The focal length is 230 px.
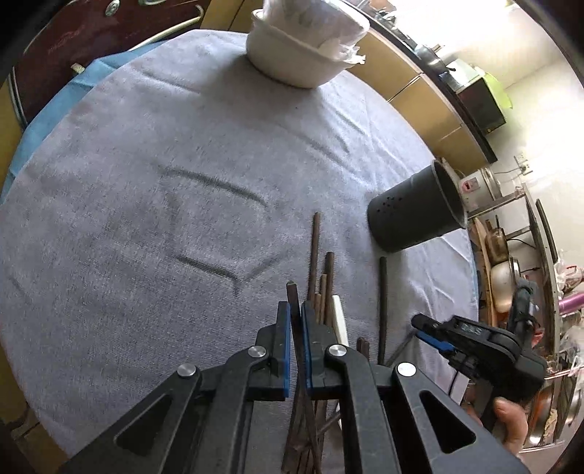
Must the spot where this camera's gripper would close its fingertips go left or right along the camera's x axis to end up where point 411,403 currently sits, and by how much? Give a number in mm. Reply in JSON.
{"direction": "right", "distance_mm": 34}

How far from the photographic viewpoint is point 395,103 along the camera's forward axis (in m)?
0.880

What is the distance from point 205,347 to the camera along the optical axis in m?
0.138

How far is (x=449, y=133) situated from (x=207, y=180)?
1407mm

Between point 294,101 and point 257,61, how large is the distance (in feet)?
0.297

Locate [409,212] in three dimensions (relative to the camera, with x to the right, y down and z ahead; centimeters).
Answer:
(12.2, -3.9, 20.8)

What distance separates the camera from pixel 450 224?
18.2 centimetres

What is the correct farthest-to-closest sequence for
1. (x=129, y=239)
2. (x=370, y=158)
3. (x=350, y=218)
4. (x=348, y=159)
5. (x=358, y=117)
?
(x=358, y=117)
(x=370, y=158)
(x=348, y=159)
(x=350, y=218)
(x=129, y=239)

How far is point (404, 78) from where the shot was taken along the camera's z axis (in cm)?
73.0

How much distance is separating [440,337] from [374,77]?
1107 millimetres

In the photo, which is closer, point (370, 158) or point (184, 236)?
point (184, 236)

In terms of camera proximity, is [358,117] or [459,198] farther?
[358,117]

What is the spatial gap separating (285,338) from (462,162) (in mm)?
1638

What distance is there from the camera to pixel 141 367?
0.110 metres

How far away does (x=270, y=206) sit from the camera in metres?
0.196

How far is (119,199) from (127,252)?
43 mm

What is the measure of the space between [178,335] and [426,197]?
0.794 feet

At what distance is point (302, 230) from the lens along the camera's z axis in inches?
8.10

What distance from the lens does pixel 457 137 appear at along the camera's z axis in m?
0.939

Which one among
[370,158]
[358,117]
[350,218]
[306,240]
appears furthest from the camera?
[358,117]

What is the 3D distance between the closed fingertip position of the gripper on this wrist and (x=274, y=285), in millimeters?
49

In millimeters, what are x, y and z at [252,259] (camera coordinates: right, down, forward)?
(-31, 7, 174)

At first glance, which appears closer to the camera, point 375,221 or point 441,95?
point 375,221

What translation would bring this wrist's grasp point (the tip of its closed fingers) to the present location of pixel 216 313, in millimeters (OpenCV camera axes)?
(-53, 10, 18)

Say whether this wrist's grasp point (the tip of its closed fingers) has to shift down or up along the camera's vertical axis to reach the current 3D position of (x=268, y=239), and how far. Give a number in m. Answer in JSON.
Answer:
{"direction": "up", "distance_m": 0.044}

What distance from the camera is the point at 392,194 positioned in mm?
228

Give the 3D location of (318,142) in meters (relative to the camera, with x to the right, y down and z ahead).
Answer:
(0.033, -0.136, 0.257)
